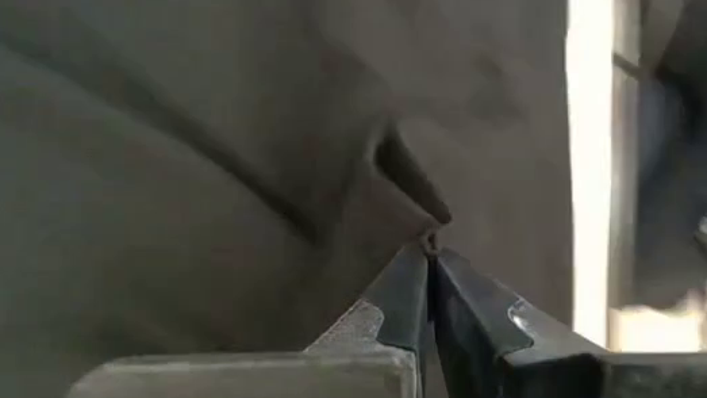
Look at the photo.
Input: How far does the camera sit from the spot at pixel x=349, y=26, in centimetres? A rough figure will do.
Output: 18 cm
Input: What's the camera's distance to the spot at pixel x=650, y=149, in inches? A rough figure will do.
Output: 26 in
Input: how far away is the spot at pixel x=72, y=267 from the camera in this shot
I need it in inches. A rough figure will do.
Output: 6 in
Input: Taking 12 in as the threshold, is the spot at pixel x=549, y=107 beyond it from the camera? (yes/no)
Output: no
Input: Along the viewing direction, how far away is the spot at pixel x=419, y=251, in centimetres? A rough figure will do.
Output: 10 cm
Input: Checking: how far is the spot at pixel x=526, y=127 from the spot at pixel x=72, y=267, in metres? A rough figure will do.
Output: 0.20 m
